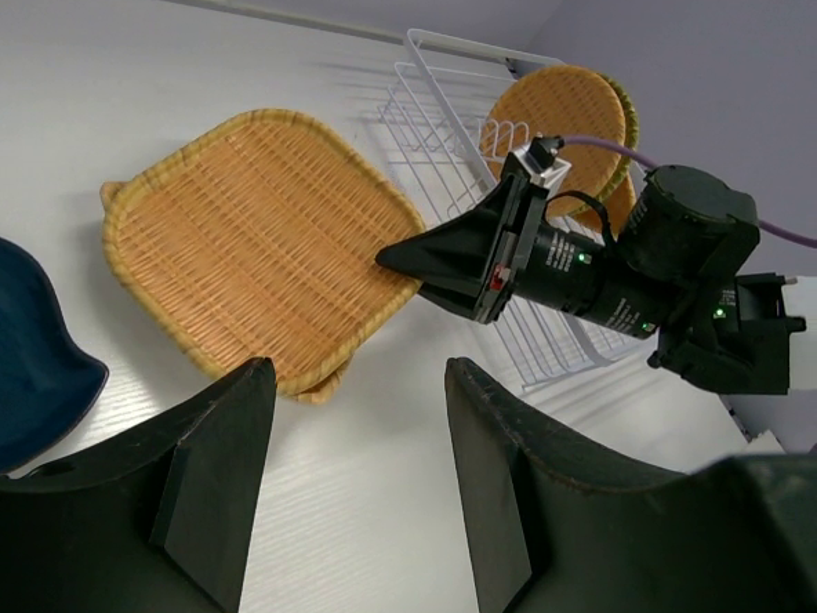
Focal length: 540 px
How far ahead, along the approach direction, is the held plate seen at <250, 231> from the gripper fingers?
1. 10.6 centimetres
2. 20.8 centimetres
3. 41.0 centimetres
2
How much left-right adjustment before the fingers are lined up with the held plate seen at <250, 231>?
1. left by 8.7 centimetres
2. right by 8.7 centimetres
1
